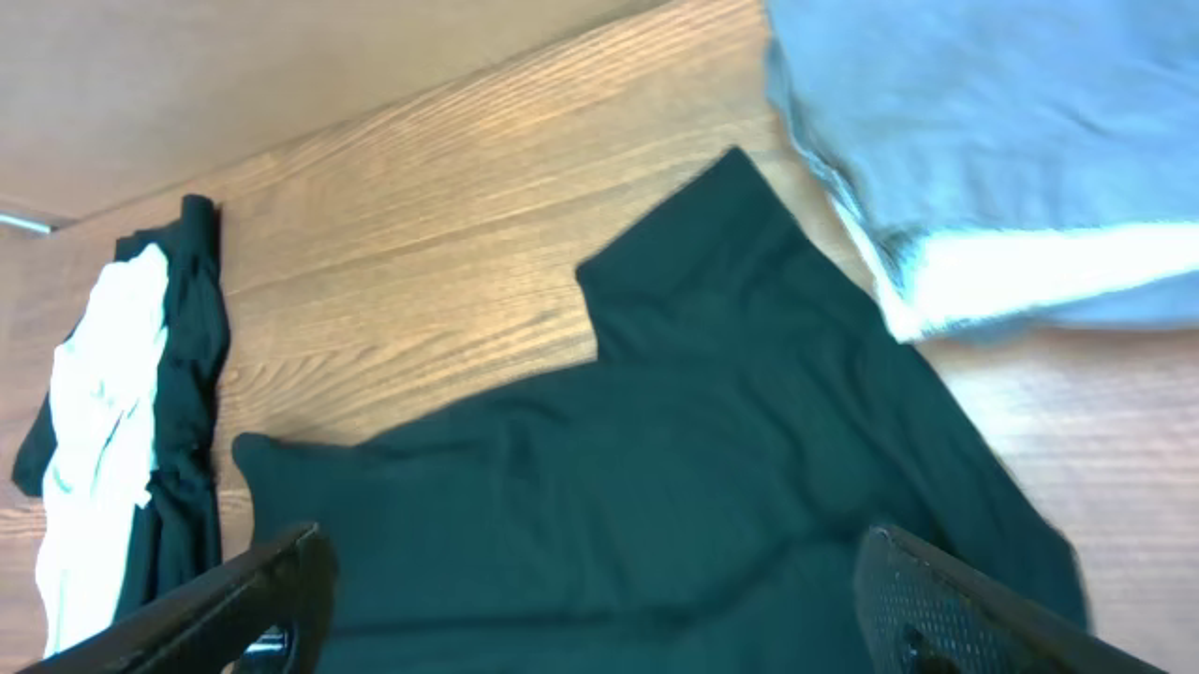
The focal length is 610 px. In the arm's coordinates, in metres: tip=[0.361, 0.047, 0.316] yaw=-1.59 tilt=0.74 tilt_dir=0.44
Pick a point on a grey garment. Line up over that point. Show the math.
Grey garment: pixel (988, 115)
Going straight down, the gripper lands at: (787, 495)
Gap right in the image: about 0.115 m
Gap up in the image: about 0.183 m
Image right, in the arm's axes = (cos(yaw), sin(yaw)) = (cos(-1.59), sin(-1.59)) = (-0.019, -1.000)
Image up, in the arm's axes = (-sin(yaw), cos(yaw)) = (1.000, -0.019)
Move = gap right * image right + gap up * image up = 0.115 * (-0.019, -1.000) + 0.183 * (1.000, -0.019) = (0.181, -0.118) m
New position = tip + move = (0.361, 0.047) + (0.181, -0.118) = (0.542, -0.071) m
Length of the move = sqrt(0.181^2 + (-0.118)^2) = 0.216 m
Lined up to begin with (within 0.02 m)? 0.216 >= 0.02, so no
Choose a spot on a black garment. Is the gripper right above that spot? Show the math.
Black garment: pixel (606, 523)
Going straight down, the gripper lands at: (787, 495)
Gap right in the image: about -0.127 m
Gap up in the image: about -0.021 m
Image right, in the arm's axes = (cos(yaw), sin(yaw)) = (cos(-1.59), sin(-1.59)) = (-0.019, -1.000)
Image up, in the arm's axes = (-sin(yaw), cos(yaw)) = (1.000, -0.019)
Move = gap right * image right + gap up * image up = -0.127 * (-0.019, -1.000) + (-0.021) * (1.000, -0.019) = (-0.019, 0.127) m
New position = tip + move = (0.361, 0.047) + (-0.019, 0.127) = (0.342, 0.174) m
Length of the move = sqrt((-0.019)^2 + 0.127^2) = 0.128 m
Lined up (within 0.02 m)? 0.128 >= 0.02, so no
